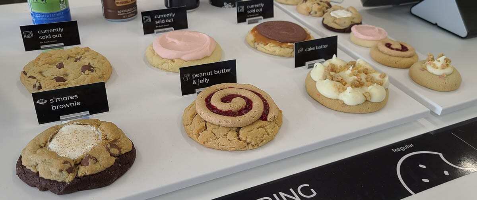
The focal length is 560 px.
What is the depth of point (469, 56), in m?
0.864
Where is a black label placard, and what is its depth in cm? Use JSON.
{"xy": [70, 102], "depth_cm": 66.9}
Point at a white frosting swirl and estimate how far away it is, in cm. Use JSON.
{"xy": [349, 78], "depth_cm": 74.1}
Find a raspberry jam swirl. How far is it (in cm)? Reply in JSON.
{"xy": [235, 105], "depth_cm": 65.6}
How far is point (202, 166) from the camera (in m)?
0.621
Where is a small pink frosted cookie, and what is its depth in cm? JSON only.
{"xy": [367, 35], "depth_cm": 86.7}
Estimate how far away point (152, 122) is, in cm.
68.7
